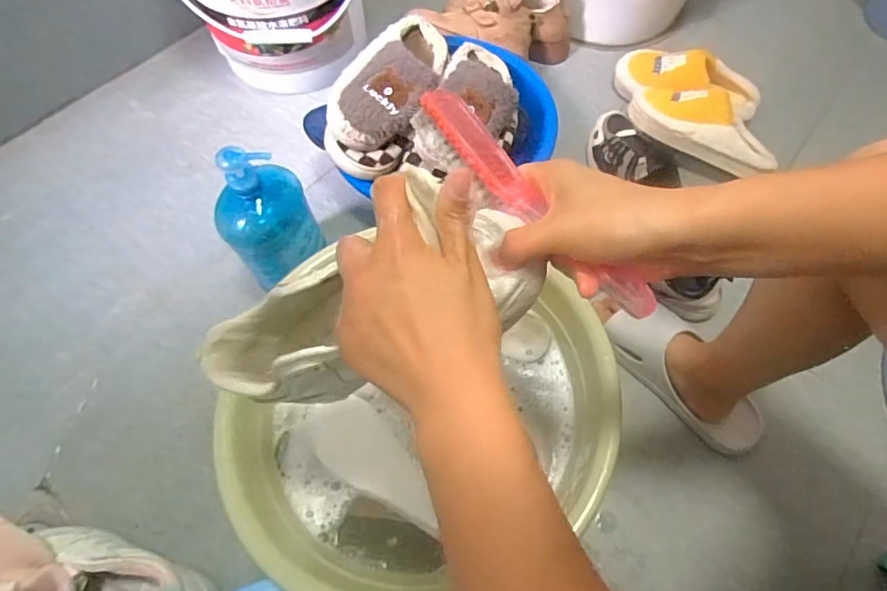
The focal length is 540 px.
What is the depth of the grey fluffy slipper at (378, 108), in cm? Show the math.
Edge pixels: (415, 15), (348, 174)
Real size across the view ~ 24.4 cm
Apparent size = sqrt((415 - 348)**2 + (174 - 15)**2) = 173 px
Depth = focal length * real size / apparent size = 540 * 24.4 / 173 = 76.2 cm
